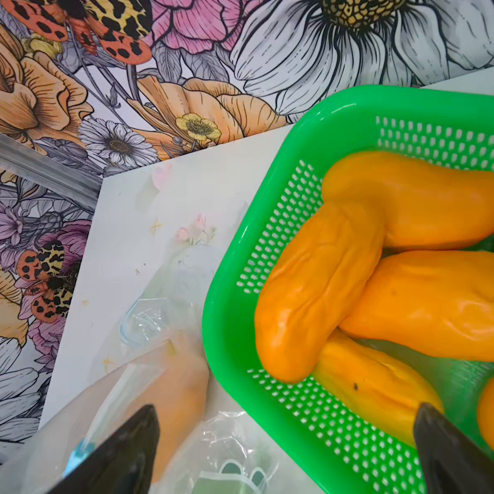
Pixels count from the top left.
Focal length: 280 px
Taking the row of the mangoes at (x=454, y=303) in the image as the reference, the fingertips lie below it.
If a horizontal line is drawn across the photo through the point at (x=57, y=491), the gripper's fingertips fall above it.
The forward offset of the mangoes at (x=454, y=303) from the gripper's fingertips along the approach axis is 0.096 m.
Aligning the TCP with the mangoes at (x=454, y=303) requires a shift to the right.
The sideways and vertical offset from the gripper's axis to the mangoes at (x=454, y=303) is 0.115 m to the right and 0.023 m down.
